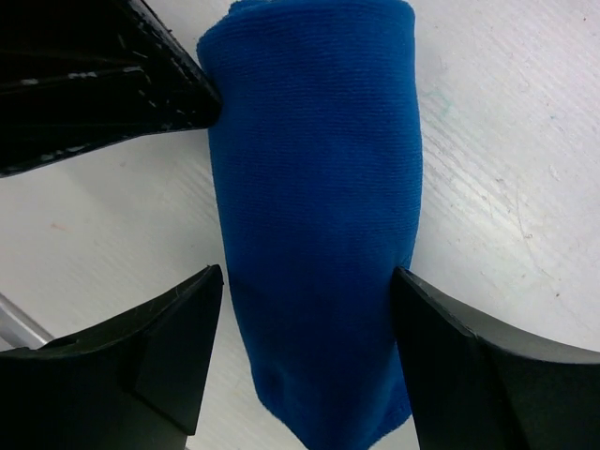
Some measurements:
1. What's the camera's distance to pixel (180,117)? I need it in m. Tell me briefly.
Seen from the camera, pixel (180,117) lies at a depth of 0.121 m.
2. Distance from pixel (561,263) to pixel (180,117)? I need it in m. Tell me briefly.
Measured in 3D, the distance from pixel (180,117) to pixel (561,263) is 0.176 m.
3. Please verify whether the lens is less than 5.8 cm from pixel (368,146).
no
